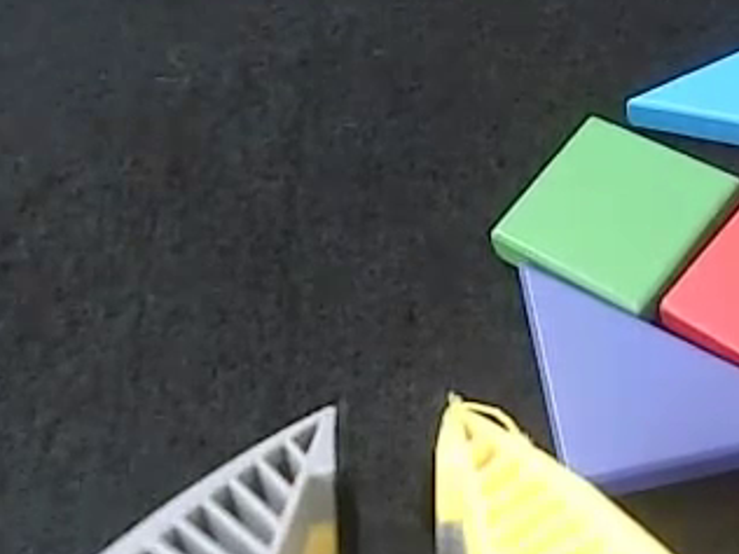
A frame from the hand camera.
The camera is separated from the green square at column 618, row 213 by 202 mm.
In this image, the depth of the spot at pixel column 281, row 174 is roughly 248 mm.
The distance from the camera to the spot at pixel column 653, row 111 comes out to 220 mm.
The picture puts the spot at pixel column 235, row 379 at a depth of 223 mm.
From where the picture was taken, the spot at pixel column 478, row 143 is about 236 mm away.
